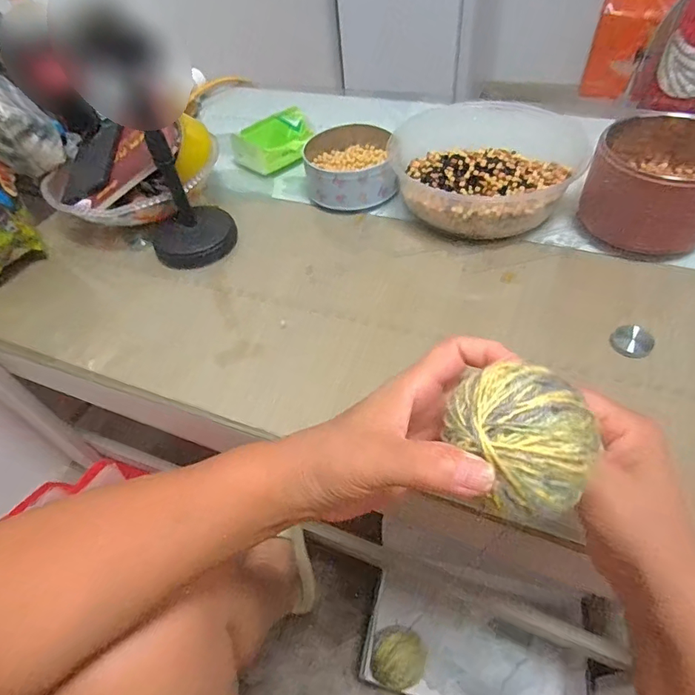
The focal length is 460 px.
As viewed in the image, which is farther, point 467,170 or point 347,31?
point 347,31

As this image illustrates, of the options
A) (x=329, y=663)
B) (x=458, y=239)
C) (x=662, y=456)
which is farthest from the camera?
(x=329, y=663)

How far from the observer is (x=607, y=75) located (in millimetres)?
1749

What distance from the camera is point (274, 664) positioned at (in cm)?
75.8

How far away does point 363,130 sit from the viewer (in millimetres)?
677

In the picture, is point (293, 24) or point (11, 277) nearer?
point (11, 277)

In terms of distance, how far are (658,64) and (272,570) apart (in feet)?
5.64

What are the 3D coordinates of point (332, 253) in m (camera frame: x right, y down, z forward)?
(-0.019, -0.117, 0.570)

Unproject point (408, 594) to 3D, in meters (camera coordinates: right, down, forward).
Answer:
(0.104, 0.420, 0.783)

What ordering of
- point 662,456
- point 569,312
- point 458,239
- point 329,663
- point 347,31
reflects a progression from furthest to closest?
point 347,31 > point 329,663 > point 458,239 > point 569,312 > point 662,456

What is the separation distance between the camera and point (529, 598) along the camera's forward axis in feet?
2.43

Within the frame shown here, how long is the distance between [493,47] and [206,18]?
1.09 metres

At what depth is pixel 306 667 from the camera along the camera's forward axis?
758 mm

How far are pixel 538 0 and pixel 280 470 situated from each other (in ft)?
6.70

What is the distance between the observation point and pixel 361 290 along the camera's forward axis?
0.53 meters

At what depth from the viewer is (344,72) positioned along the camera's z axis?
1.74m

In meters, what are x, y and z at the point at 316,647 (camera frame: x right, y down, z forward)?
(-0.053, 0.504, 0.772)

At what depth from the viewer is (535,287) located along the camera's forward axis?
1.684 ft

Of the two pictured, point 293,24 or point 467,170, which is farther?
point 293,24

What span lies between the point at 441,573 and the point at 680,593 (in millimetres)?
623

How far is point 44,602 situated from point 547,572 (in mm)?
735

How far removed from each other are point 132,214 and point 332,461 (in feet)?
1.62

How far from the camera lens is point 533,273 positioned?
52.9 centimetres
